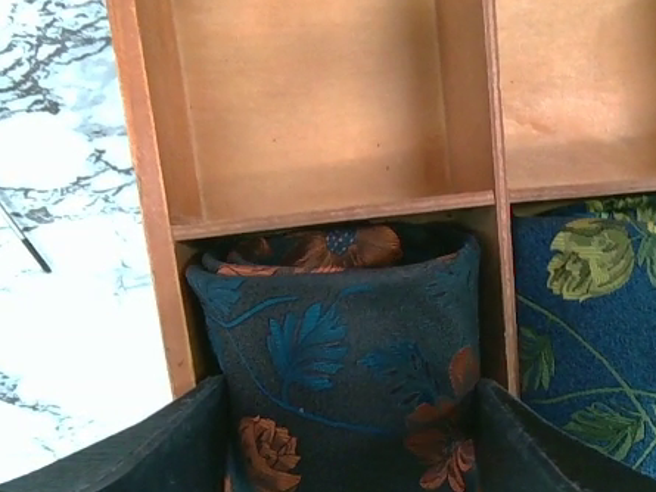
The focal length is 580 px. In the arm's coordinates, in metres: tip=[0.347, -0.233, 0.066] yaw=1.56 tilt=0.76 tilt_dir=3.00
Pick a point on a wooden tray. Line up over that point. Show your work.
Wooden tray: at (301, 92)
Spot straight below the gripper: (350, 392)
Offset right in the image ~ -0.012 m
Offset up in the image ~ 0.086 m
Image right, in the arm's axes = (cos(yaw), sin(yaw)) = (cos(1.56), sin(1.56)) = (0.011, 1.000)
Image up, in the arm's axes = (-sin(yaw), cos(yaw)) = (-1.000, 0.011)
Move = offset right * image right + offset up * image up = -0.012 * (0.011, 1.000) + 0.086 * (-1.000, 0.011) = (-0.086, -0.011) m
Target = tip + move = (0.347, -0.233) + (-0.086, -0.011) = (0.261, -0.244) m
Distance to move = sqrt((-0.086)**2 + (-0.011)**2) = 0.087 m
Already lined up (within 0.02 m)? 0.087 >= 0.02, so no
